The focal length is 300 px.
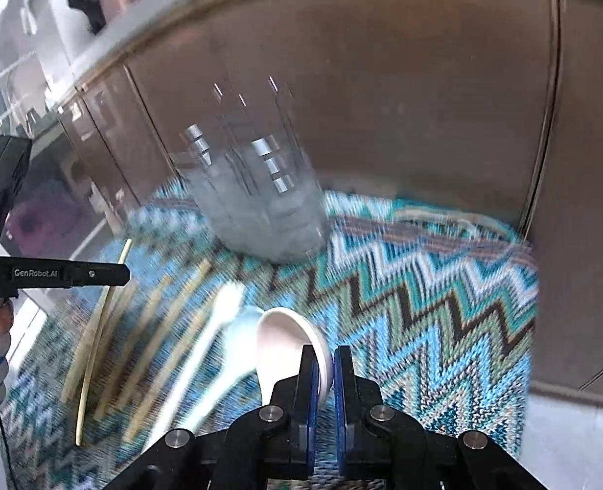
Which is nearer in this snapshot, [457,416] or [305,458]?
[305,458]

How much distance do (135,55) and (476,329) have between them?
58.2cm

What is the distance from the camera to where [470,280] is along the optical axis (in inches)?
9.47

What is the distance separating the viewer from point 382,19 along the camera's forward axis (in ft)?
0.697

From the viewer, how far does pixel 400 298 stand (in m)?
0.248

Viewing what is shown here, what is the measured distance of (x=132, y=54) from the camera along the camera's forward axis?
36.2cm

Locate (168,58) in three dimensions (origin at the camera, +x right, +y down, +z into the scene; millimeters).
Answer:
(-196, -274, 346)

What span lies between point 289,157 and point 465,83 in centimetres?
17.9

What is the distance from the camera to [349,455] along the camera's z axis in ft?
0.197

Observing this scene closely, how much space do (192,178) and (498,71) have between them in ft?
1.024

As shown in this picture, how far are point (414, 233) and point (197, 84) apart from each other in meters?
0.350

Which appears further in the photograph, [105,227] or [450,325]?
[105,227]

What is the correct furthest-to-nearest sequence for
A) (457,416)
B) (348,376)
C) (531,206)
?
1. (531,206)
2. (457,416)
3. (348,376)

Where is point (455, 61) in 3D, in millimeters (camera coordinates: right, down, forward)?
(133, -171, 210)

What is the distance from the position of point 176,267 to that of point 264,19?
308 millimetres

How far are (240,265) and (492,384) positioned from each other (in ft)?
0.892

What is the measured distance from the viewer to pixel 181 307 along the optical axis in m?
0.305

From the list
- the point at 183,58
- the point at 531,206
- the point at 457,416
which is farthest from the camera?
the point at 183,58

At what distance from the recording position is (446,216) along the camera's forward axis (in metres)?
0.305

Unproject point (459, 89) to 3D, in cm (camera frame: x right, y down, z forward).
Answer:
(14.3, -15.0, 22.8)

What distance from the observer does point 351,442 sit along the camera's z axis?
2.53 inches

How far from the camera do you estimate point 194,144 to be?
11.54 inches

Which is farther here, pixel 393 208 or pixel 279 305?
pixel 393 208
